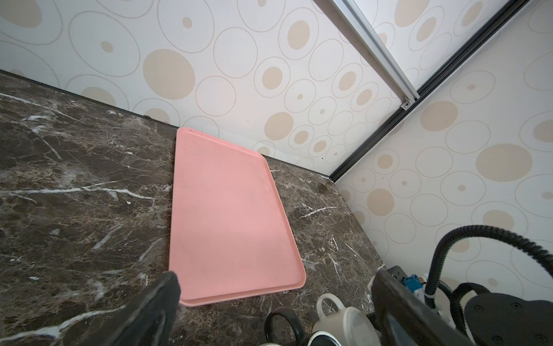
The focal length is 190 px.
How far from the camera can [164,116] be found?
19.50 inches

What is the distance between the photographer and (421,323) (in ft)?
0.209

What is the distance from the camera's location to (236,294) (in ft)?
1.013

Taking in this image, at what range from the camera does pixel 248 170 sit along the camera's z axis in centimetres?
54.2

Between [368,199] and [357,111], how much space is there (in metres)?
0.354

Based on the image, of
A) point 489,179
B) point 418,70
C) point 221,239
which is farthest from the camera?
point 418,70

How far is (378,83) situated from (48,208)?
81.6 cm

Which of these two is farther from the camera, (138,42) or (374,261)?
(374,261)

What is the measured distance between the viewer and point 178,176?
1.268 ft

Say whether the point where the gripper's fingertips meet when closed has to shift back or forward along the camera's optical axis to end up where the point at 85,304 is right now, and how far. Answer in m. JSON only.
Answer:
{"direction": "forward", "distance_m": 0.117}

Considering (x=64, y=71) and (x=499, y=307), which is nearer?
(x=499, y=307)

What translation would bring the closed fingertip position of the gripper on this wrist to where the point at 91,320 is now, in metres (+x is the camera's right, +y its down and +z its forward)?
(-0.195, 0.097, 0.112)

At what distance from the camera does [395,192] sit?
75.3cm

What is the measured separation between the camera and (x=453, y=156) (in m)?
0.639

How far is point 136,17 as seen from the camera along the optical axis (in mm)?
357

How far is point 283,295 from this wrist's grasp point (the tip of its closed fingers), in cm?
31.4

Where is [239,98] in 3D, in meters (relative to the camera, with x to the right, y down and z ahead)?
(-0.095, -0.193, 0.536)

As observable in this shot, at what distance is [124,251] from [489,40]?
1083 millimetres

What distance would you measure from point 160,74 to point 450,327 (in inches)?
21.52

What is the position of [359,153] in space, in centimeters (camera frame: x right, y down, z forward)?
(38.3, -8.2, 86.9)

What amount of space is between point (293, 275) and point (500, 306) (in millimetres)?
290

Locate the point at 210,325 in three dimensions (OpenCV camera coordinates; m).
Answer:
(-0.087, 0.196, 0.266)

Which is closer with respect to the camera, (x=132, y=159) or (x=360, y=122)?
(x=132, y=159)

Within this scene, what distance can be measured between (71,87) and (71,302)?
1.297 feet

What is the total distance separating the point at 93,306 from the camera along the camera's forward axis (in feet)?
0.700

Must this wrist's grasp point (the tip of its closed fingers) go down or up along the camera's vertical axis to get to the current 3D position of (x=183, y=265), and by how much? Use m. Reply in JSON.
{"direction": "down", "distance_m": 0.079}

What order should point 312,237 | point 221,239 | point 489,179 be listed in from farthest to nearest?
point 489,179 > point 312,237 > point 221,239
